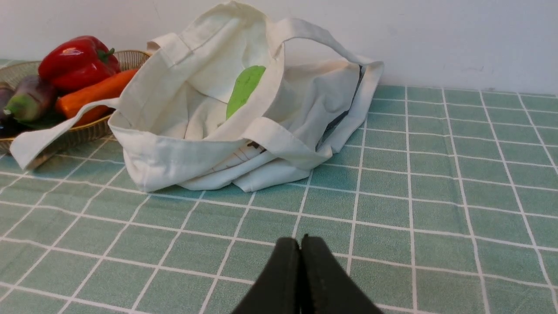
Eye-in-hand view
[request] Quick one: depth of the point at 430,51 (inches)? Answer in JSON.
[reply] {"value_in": 20.4}
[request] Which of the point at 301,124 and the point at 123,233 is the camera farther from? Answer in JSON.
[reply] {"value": "point at 301,124"}
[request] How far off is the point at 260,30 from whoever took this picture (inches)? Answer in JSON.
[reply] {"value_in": 17.9}
